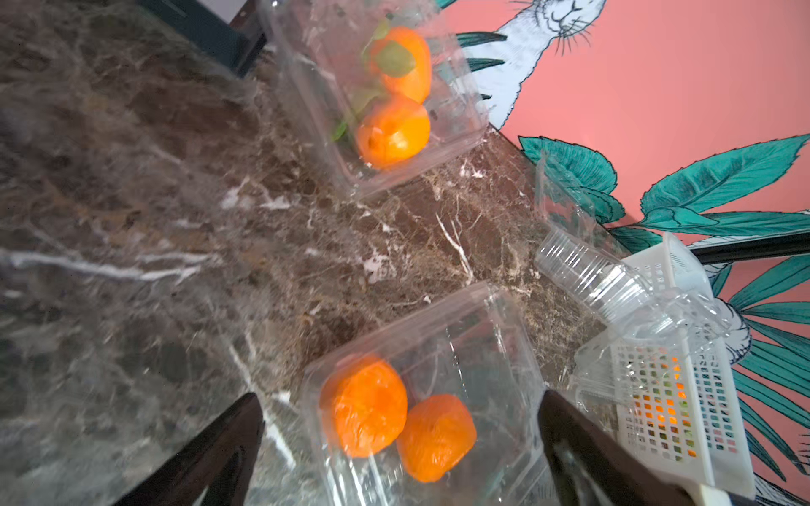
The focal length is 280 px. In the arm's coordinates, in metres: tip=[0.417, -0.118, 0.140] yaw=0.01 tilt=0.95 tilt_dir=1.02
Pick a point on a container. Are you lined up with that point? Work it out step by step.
Container: at (457, 348)
Going straight down, the gripper lands at: (288, 372)
Offset right in the picture ≈ 0.161 m
Offset up in the picture ≈ 0.009 m
Picture right, in the arm's axes = (cos(yaw), sin(yaw)) = (cos(0.01), sin(0.01)) = (1.000, 0.010)
Picture up, in the arm's axes = (-sin(yaw), cos(yaw)) = (-0.010, 1.000)
Move = offset right · picture right + offset up · picture up = 0.161 · (1.000, 0.010) + 0.009 · (-0.010, 1.000) = (0.161, 0.011) m
New position = tip + move = (0.417, -0.118) + (0.161, 0.011) = (0.578, -0.107) m
Distance to move = √(0.161² + 0.011²) = 0.161 m
Lined up (within 0.02 m)? 0.161 ≥ 0.02, so no
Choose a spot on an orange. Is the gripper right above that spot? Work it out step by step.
Orange: at (437, 438)
Going straight down, the gripper lands at: (288, 372)
Offset right in the picture ≈ 0.091 m
Offset up in the picture ≈ -0.042 m
Picture right, in the arm's axes = (cos(yaw), sin(yaw)) = (cos(0.01), sin(0.01)) = (1.000, 0.010)
Picture up, in the arm's axes = (-sin(yaw), cos(yaw)) = (-0.010, 1.000)
Move = offset right · picture right + offset up · picture up = 0.091 · (1.000, 0.010) + (-0.042) · (-0.010, 1.000) = (0.091, -0.041) m
New position = tip + move = (0.417, -0.118) + (0.091, -0.041) = (0.508, -0.159) m
Distance to move = √(0.091² + (-0.041)²) = 0.100 m
Lined up (within 0.02 m)? 0.100 ≥ 0.02, so no
